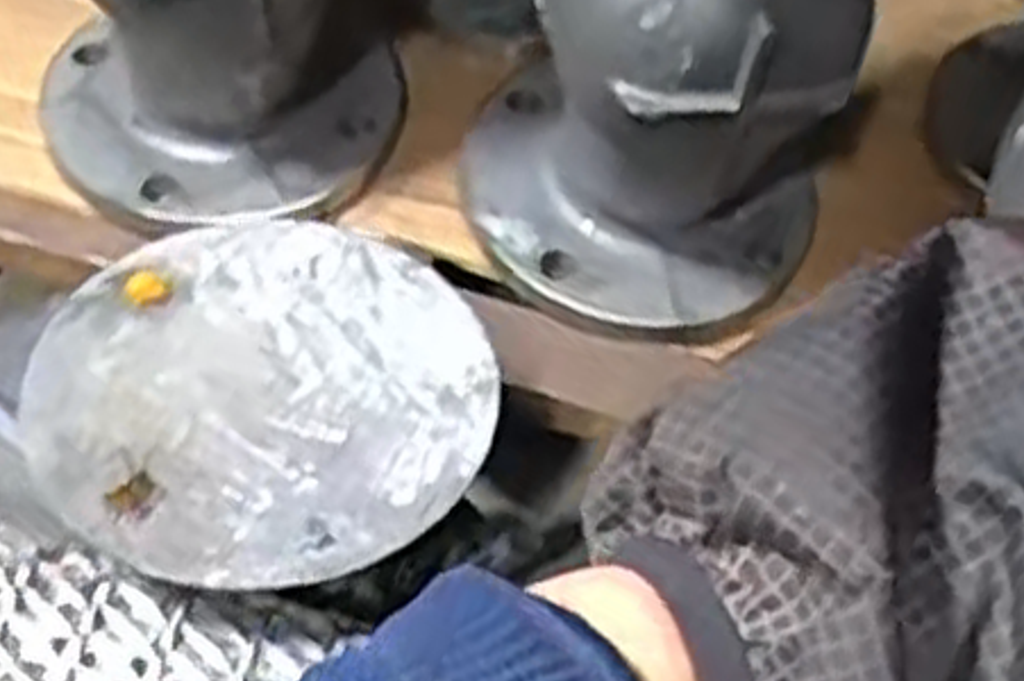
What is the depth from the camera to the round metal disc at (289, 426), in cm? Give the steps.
Edges: (18, 401), (502, 401)
True size across the line of sight ≈ 18.0 cm
Size in pixels = 502 - 18 = 484 px
Focal length ≈ 1570 px
Distance from the camera = focal length · true size / size in pixels = 1570 · 18.0 / 484 = 58.4 cm
